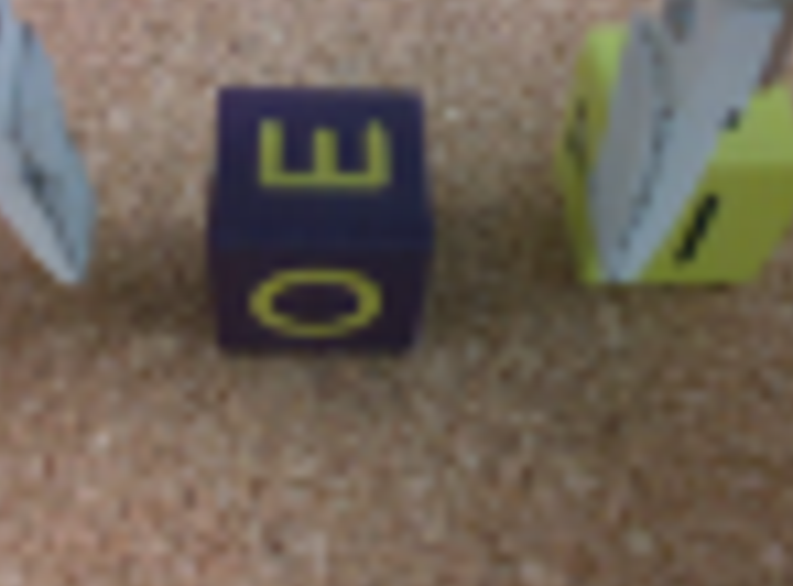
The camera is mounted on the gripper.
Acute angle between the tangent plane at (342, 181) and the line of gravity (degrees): 88
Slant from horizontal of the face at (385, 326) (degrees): 89
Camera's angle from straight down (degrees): 36
